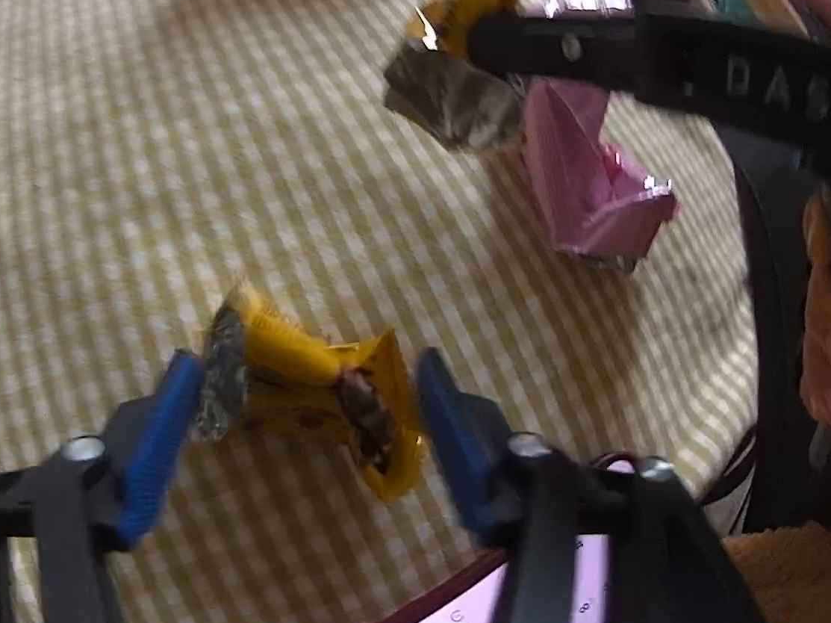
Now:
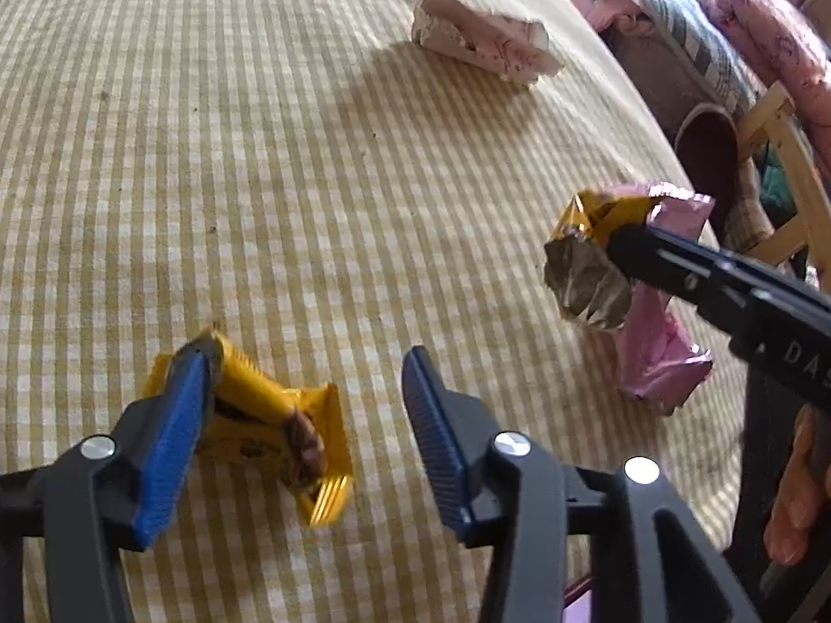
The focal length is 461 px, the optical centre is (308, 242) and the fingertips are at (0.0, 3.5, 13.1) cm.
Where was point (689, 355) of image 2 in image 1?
[641, 190]
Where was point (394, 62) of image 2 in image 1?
out of view
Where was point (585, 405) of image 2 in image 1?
[511, 278]
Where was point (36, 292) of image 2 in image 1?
out of view
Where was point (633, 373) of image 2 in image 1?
[567, 225]
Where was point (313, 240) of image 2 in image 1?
[131, 167]
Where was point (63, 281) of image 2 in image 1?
out of view
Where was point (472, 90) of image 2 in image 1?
out of view
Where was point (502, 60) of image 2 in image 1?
out of view
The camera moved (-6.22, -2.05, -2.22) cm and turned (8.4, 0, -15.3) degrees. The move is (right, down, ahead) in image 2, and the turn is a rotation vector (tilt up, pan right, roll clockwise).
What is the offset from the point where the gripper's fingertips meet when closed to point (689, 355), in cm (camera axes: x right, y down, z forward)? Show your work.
Same point in image 1: (641, 190)
Lens distortion: too large to triangulate
Depth: about 16.5 cm
Right of the camera: about 19.0 cm
Down from the camera: about 5.6 cm
Offset = (right, down, depth) - fingertips = (19.0, 5.6, 16.5) - (0.0, 3.5, 13.1) = (19.0, 2.1, 3.4) cm
Between the fingers? no
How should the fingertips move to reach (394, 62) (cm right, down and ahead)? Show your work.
Same point in image 1: out of view, so can't triangulate
Depth: about 26.0 cm
Right of the camera: about 5.2 cm
Down from the camera: about -10.9 cm
Offset = (right, down, depth) - fingertips = (5.2, -10.9, 26.0) - (0.0, 3.5, 13.1) = (5.2, -14.4, 12.9) cm
Between the fingers? no
